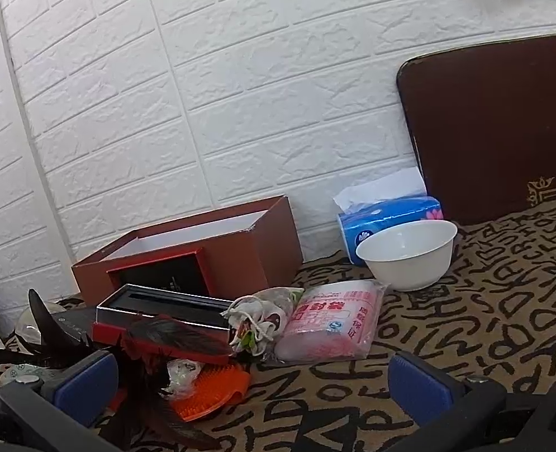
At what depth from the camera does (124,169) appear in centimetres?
67.6

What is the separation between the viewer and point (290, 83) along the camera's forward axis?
0.587 meters

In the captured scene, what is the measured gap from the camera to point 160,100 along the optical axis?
63.1cm

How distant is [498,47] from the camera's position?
1.608 ft

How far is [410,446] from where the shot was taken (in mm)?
62

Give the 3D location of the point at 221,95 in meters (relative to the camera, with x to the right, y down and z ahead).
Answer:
(-0.084, -0.198, 0.612)

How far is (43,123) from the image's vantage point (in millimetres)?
683

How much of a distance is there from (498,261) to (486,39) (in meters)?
0.324

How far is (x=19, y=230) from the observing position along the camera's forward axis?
764 millimetres

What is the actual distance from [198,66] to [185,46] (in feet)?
0.134

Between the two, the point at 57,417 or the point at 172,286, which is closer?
the point at 57,417

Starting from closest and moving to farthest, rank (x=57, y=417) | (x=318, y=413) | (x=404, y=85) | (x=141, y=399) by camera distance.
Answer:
(x=57, y=417), (x=318, y=413), (x=141, y=399), (x=404, y=85)

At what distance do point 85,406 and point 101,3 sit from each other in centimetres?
70.7

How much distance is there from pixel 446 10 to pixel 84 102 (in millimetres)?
601

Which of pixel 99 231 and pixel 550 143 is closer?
pixel 550 143

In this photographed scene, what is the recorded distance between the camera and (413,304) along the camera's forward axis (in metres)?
0.399

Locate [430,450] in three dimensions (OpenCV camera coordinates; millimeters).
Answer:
(27, 38, 61)

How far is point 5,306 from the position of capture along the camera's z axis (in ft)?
2.757

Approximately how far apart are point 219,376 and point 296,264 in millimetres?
274

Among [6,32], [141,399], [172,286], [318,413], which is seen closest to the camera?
[318,413]

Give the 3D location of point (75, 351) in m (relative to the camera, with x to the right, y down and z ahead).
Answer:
(-0.164, 0.100, 0.301)

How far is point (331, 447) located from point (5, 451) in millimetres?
239
